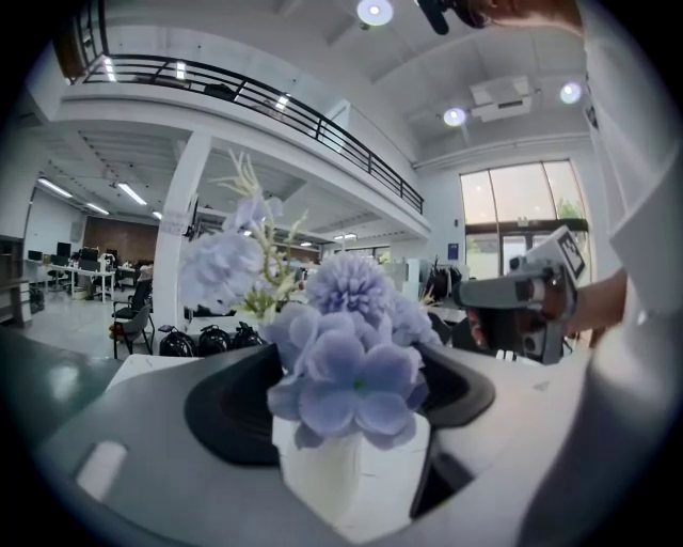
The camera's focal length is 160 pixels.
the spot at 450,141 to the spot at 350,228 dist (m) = 4.50
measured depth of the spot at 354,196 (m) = 2.50
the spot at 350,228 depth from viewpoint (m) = 4.62
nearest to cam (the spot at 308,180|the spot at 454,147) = spot at 308,180
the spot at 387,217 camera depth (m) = 3.29
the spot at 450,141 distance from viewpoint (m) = 3.86
